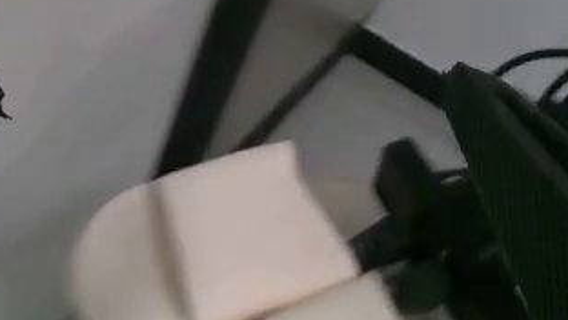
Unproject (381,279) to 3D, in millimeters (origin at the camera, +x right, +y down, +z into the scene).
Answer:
(48, 60, 323)

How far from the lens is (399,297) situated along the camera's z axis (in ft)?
1.06

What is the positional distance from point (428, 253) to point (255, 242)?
8.8 cm

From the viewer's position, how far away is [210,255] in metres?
0.32

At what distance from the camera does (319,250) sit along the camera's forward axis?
1.069 ft

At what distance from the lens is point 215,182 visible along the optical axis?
0.35 m

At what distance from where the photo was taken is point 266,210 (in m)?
0.34

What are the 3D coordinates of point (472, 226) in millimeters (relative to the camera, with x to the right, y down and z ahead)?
(87, 30, 304)

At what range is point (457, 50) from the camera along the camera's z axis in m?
1.53

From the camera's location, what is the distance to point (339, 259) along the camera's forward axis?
0.32 m

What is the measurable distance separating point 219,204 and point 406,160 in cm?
10.6

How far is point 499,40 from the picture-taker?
1529 millimetres

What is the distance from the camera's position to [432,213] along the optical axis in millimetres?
322

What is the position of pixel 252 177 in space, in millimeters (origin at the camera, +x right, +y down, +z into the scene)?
(-20, 10, 354)
